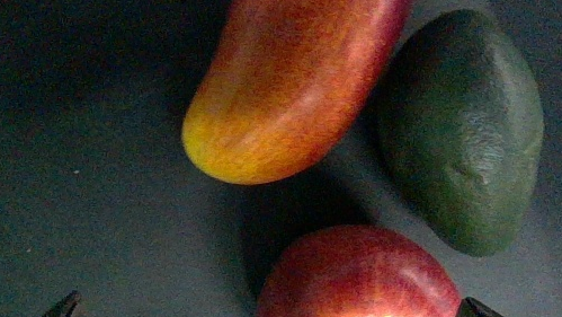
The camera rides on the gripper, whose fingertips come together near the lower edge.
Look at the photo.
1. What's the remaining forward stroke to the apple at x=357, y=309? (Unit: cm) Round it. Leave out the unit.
3
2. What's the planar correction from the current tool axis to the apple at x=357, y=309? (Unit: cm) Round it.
right: 3, then down: 3
